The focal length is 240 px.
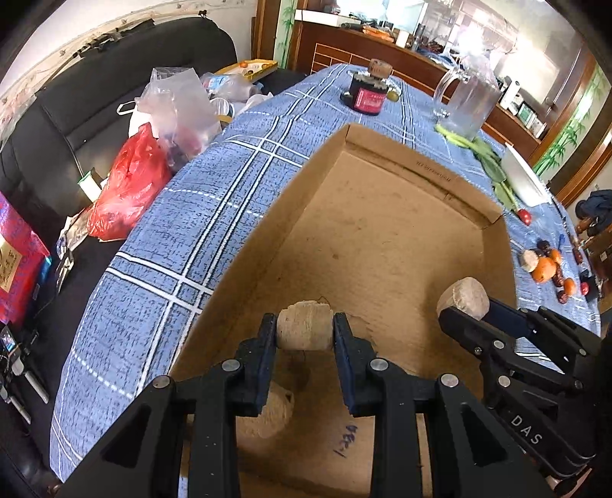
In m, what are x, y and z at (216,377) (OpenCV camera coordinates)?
(-0.030, 0.040, 0.068)

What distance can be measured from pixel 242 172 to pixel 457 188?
0.717 feet

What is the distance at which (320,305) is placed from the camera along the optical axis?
10.9cm

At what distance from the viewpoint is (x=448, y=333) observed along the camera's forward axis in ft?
0.410

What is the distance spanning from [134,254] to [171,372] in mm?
98

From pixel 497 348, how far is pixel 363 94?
34.4cm

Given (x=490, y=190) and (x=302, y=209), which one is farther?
(x=490, y=190)

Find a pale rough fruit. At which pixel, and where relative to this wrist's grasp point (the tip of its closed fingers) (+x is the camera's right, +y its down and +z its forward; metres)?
(305, 320), offset (0.000, -0.006, -0.026)

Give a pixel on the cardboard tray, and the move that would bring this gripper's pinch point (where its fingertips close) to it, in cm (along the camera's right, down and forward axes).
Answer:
(417, 169), offset (11.9, -12.8, 8.5)

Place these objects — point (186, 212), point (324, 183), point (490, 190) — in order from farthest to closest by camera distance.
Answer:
point (490, 190) → point (324, 183) → point (186, 212)

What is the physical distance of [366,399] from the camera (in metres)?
0.064

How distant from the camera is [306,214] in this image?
0.612 feet

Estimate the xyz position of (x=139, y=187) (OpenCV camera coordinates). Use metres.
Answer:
(-0.368, -0.154, 0.409)

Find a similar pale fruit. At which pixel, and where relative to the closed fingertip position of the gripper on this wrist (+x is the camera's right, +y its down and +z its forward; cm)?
[270, 416], offset (-1.7, 4.2, -3.5)

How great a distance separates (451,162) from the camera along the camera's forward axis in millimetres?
285

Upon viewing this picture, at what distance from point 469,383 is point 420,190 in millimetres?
199

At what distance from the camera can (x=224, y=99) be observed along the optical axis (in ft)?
2.117

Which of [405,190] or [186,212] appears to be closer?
[186,212]

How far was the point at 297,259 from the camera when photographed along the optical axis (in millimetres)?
166

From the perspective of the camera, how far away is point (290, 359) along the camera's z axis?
132 mm
